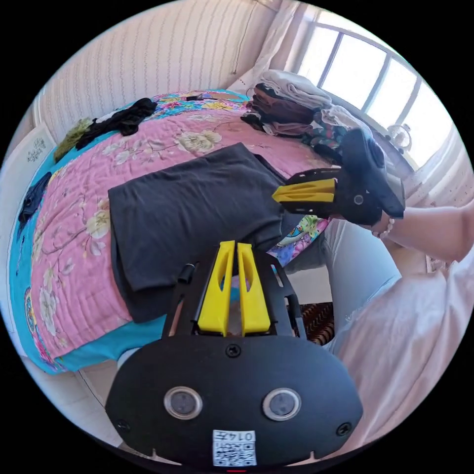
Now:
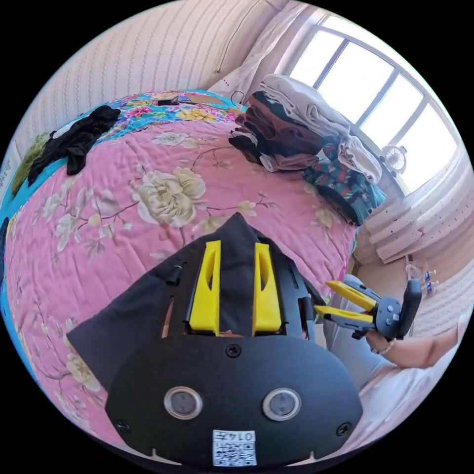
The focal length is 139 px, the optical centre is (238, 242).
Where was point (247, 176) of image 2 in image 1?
[251, 135]
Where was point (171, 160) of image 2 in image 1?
[199, 127]
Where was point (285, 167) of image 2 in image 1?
[282, 131]
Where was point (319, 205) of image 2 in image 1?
[313, 157]
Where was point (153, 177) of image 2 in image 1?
[188, 134]
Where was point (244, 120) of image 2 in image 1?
[252, 105]
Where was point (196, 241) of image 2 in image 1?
[212, 154]
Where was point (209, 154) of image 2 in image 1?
[225, 124]
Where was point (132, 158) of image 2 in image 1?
[174, 126]
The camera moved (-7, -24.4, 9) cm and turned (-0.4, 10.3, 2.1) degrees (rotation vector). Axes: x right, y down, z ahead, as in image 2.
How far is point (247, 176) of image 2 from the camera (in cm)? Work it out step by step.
Same point in image 1: (251, 135)
Lens distortion: too large to triangulate
Estimated depth ~ 36.7 cm
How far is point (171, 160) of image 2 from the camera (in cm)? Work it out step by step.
Same point in image 1: (199, 127)
Lens distortion: too large to triangulate
Estimated depth ~ 30.5 cm
